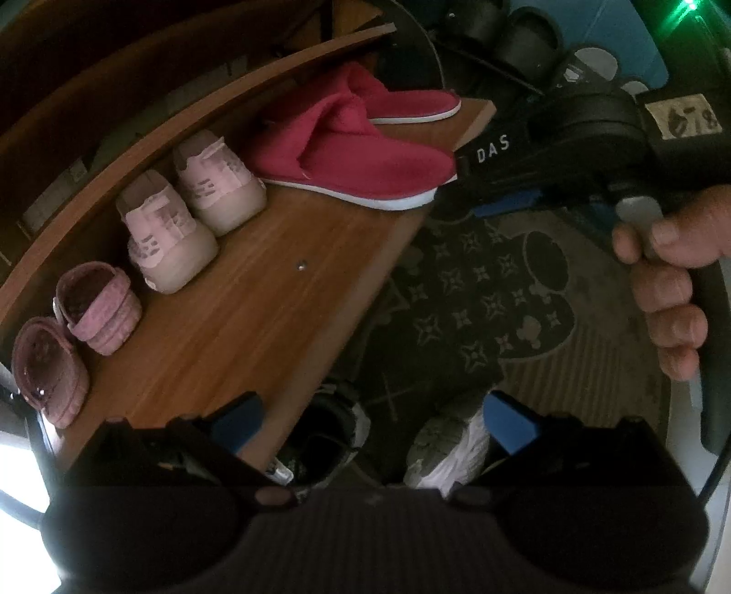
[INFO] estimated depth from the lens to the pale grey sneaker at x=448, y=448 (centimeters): 30
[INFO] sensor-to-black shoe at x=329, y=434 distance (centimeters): 29
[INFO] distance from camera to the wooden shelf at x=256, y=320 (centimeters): 20
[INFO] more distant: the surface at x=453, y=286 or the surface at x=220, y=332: surface at x=453, y=286
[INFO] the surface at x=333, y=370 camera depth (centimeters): 41
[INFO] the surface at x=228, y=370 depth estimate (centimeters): 18
